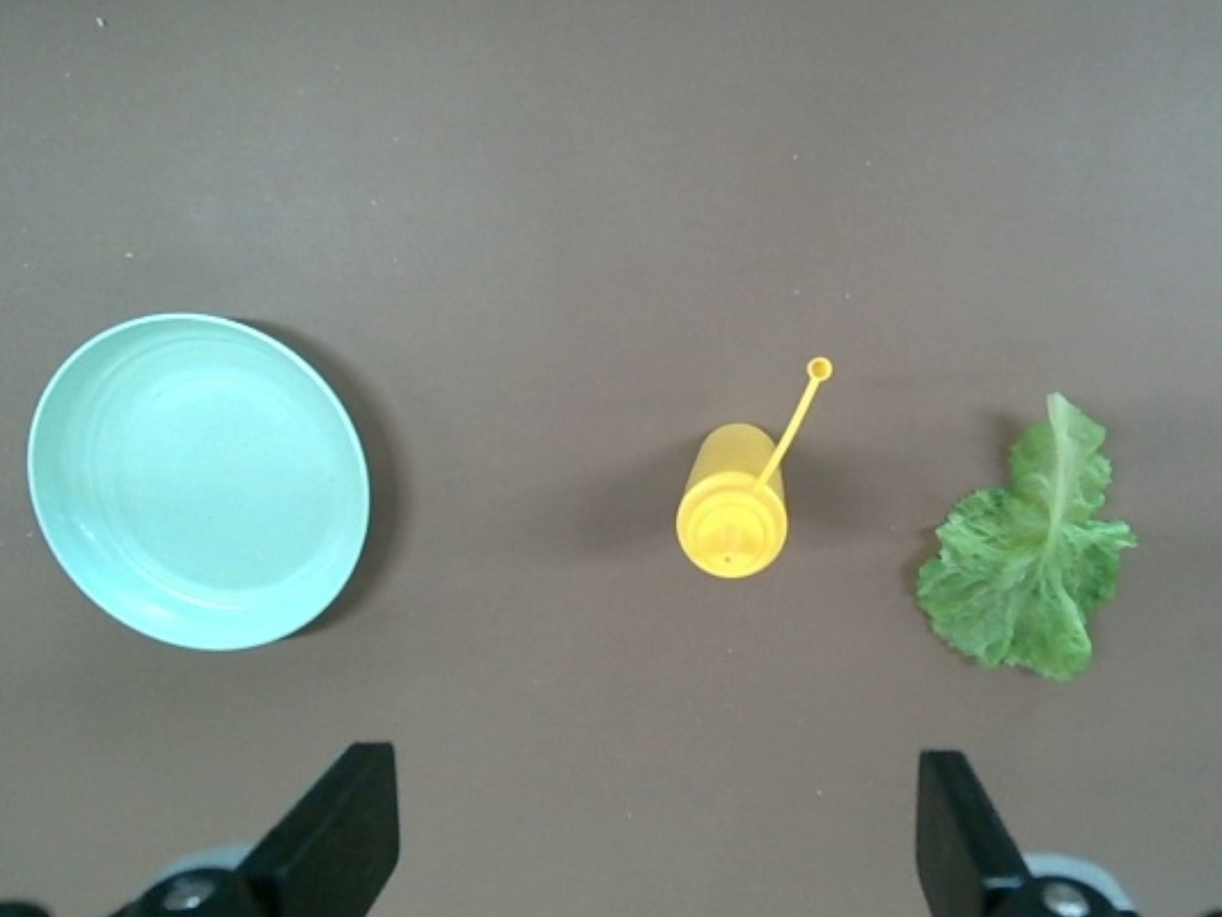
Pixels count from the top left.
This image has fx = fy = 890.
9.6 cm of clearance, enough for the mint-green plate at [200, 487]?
No
